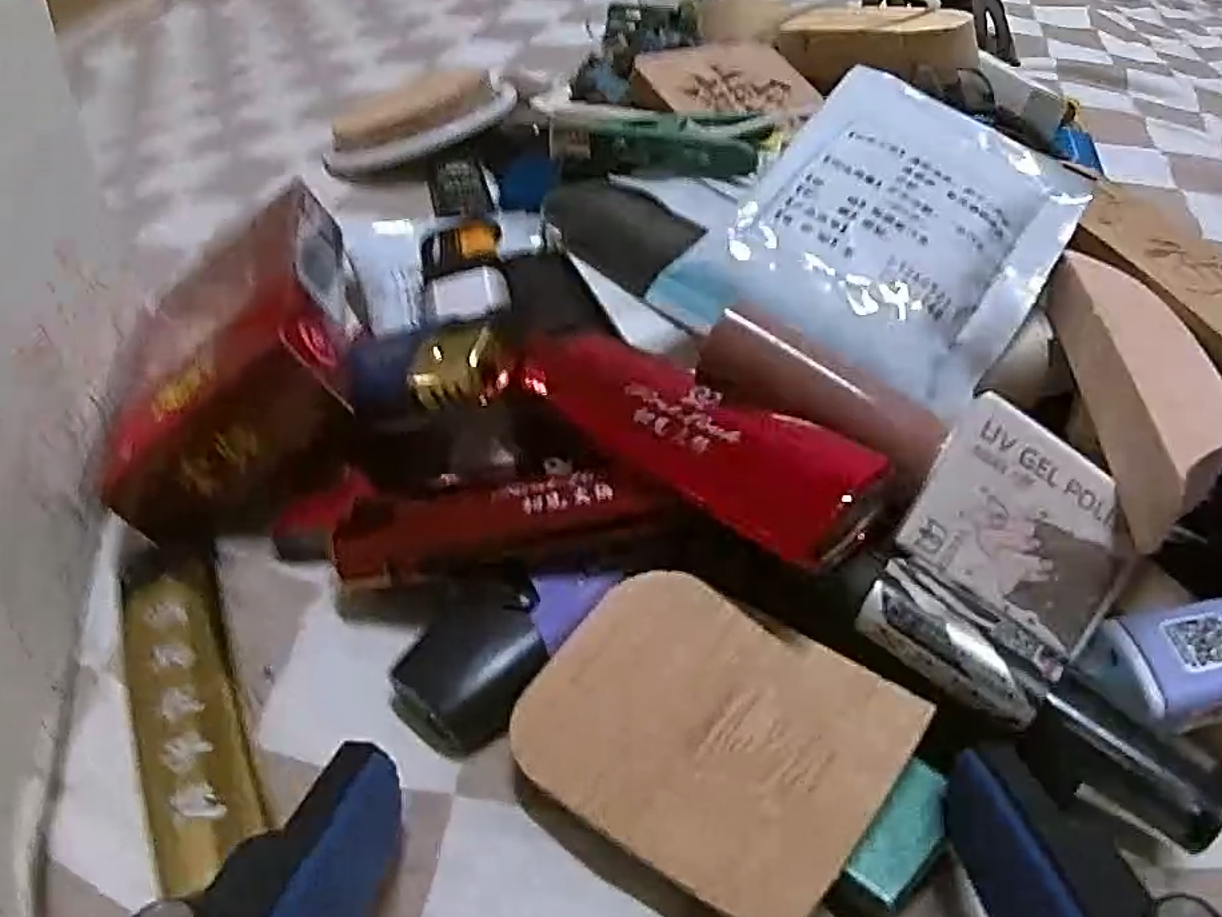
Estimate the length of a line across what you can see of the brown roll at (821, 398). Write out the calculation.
Physical size ≈ 4.4 cm
Edge pixels: (710, 331), (930, 465)
Apparent size = √((930 − 710)² + (465 − 331)²) = 258 px
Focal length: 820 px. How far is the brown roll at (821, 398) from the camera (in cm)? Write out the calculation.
Depth = focal length × physical size / apparent size = 820 × 4.4 / 258 = 14.0 cm
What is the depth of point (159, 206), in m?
0.271
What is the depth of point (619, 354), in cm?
15.0
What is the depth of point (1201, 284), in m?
0.154
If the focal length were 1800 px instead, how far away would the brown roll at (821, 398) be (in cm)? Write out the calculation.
Depth = focal length × physical size / apparent size = 1800 × 4.4 / 258 = 30.7 cm
